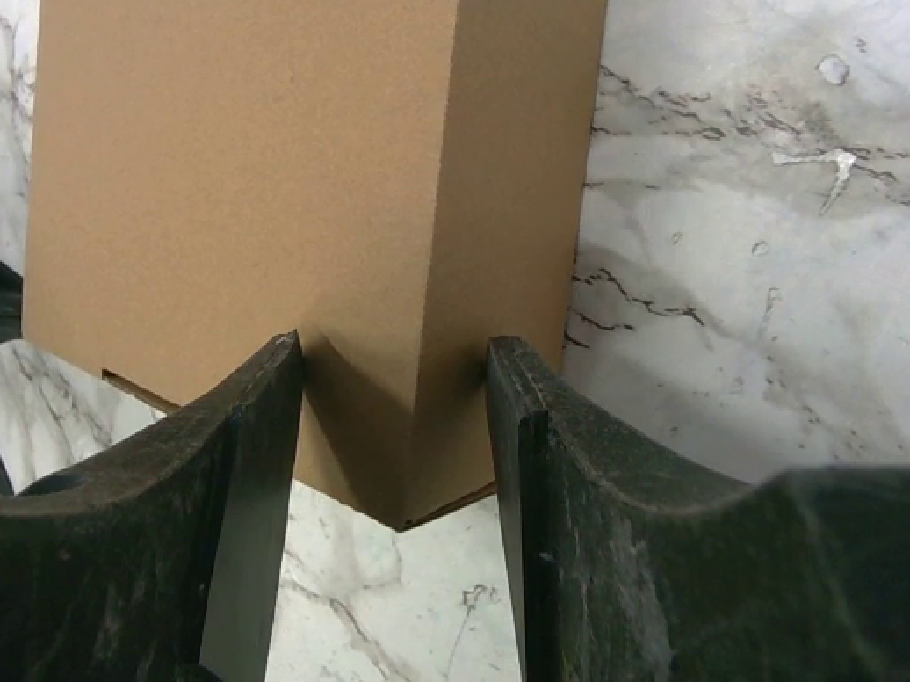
How should I move, left or right, to get my gripper in line with the brown cardboard box seen at 317,50? Answer: left
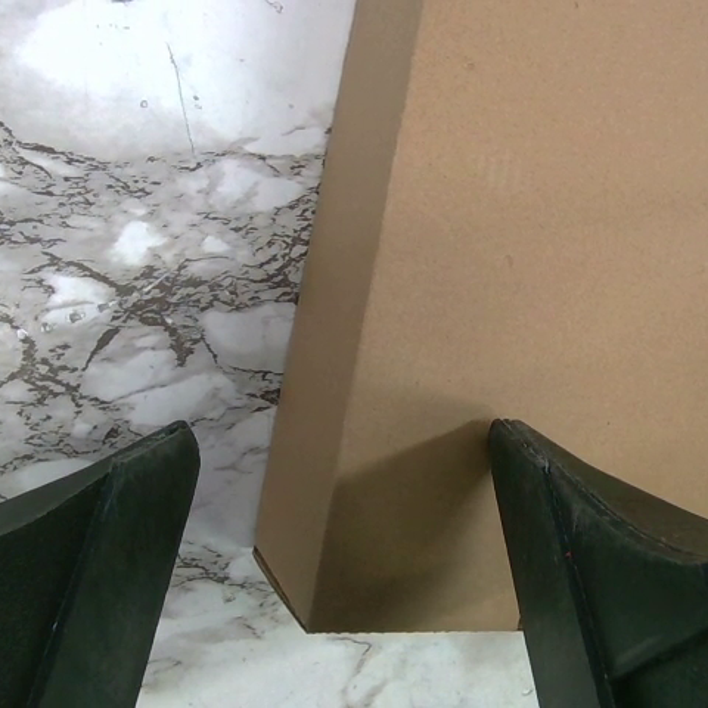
How should I move, left or right, to get my gripper in line with the brown cardboard box seen at 577,220? Answer: right
